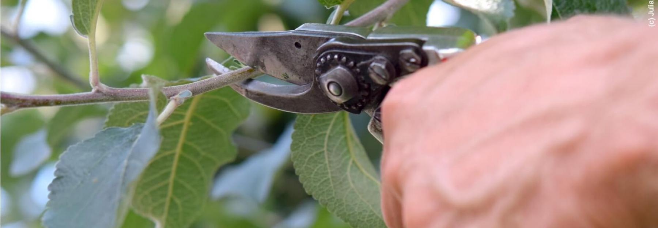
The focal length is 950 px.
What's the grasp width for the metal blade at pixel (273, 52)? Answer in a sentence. A grasp on the metal blade at pixel (273, 52) requires a jaw opening of about 2.0 cm.
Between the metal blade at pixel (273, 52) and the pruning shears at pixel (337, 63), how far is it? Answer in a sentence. The metal blade at pixel (273, 52) lies at a distance from the pruning shears at pixel (337, 63) of about 4.3 cm.
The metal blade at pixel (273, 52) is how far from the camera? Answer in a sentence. The camera sees the metal blade at pixel (273, 52) at a depth of 44.3 cm.
